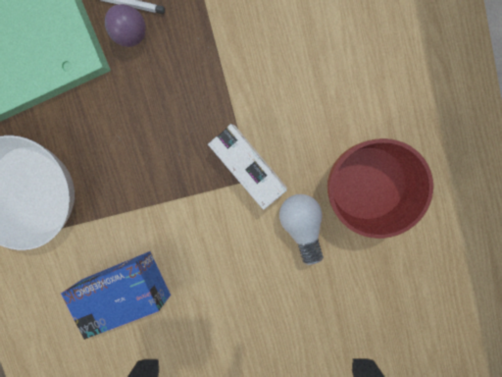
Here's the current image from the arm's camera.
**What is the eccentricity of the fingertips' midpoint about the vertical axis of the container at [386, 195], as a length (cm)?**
11.6

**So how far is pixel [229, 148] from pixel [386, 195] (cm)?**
19.1

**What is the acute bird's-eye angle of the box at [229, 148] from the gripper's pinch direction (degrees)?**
50

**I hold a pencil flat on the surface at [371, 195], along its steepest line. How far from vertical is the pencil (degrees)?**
90

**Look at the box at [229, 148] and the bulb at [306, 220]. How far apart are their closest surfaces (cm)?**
0.9

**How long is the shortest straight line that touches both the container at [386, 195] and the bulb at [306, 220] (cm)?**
1.2

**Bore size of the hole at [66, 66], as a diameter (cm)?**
1.2

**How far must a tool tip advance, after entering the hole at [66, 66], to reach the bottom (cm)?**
0.3

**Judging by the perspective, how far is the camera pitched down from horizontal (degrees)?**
81

